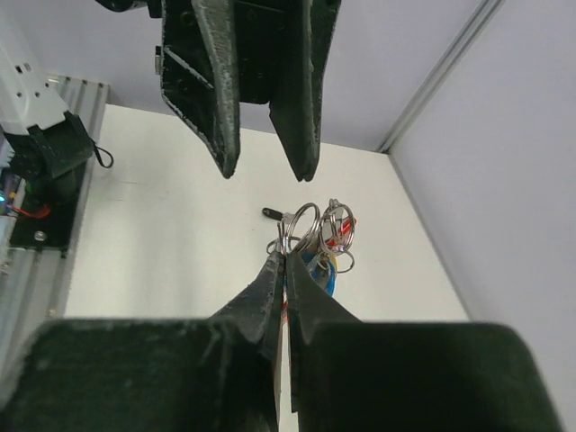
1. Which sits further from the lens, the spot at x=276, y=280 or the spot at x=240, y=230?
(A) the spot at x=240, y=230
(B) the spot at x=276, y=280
(A)
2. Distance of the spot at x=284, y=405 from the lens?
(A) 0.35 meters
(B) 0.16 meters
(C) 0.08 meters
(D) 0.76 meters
(C)
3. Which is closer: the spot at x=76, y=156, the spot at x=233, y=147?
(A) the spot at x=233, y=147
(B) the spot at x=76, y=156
(A)
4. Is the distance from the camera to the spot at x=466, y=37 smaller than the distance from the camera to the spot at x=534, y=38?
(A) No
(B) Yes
(A)
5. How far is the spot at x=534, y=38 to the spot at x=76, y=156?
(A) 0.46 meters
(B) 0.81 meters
(B)
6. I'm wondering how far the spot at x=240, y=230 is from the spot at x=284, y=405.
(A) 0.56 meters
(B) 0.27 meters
(A)
